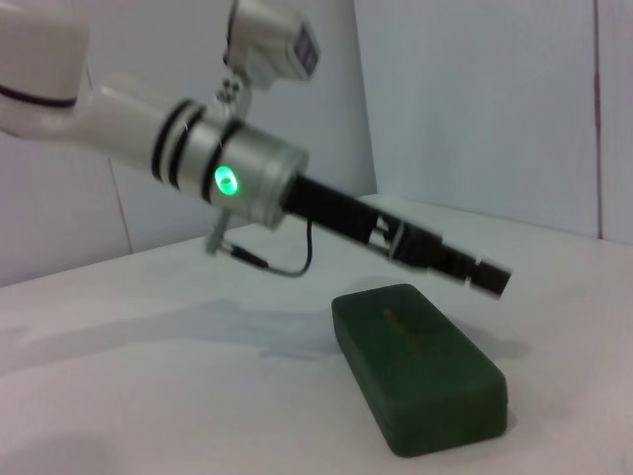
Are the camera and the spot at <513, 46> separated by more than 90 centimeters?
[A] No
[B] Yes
[A] No
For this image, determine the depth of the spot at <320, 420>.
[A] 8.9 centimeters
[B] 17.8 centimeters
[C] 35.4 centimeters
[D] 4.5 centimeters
[C] 35.4 centimeters
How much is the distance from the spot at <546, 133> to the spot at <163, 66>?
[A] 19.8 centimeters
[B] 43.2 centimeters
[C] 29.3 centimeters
[B] 43.2 centimeters
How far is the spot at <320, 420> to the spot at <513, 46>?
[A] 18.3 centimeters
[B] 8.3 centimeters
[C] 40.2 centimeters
[C] 40.2 centimeters
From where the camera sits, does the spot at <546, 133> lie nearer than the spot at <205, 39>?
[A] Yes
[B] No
[A] Yes
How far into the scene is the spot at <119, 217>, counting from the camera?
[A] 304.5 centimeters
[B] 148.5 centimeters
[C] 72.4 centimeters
[C] 72.4 centimeters
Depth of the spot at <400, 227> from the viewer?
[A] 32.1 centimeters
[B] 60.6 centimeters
[A] 32.1 centimeters
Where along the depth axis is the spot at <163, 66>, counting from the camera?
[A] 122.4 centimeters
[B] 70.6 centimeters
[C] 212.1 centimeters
[B] 70.6 centimeters
